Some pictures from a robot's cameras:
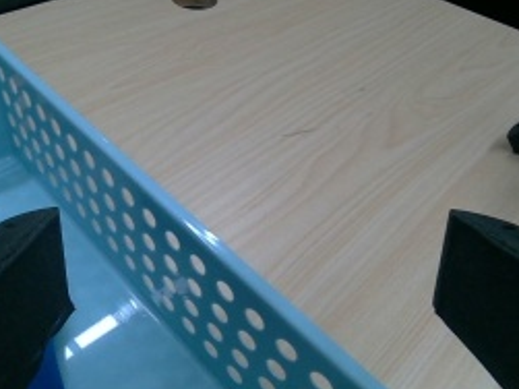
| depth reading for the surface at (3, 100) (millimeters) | 254 |
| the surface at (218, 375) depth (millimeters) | 202 |
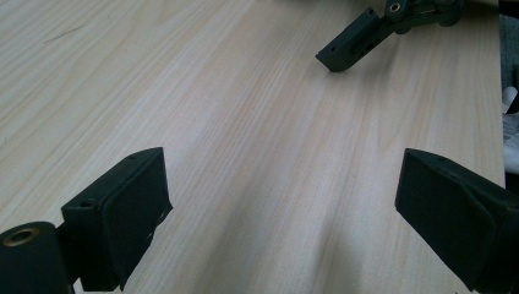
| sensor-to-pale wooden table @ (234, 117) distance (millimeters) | 161 |
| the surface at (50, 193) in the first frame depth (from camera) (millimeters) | 265 |
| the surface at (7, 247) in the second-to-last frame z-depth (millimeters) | 72 |
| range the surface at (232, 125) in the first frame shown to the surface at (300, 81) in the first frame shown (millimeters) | 92 |
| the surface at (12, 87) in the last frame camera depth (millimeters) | 167 |
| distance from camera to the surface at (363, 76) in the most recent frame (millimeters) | 182 |
